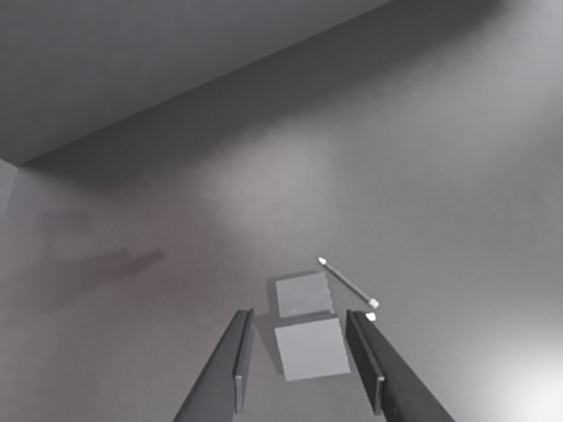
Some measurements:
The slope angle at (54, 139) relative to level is 90°.
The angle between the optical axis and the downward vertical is 30°.
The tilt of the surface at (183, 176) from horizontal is 0°.
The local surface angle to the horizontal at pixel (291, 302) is 0°.
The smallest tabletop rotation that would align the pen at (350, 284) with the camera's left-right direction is 44°.
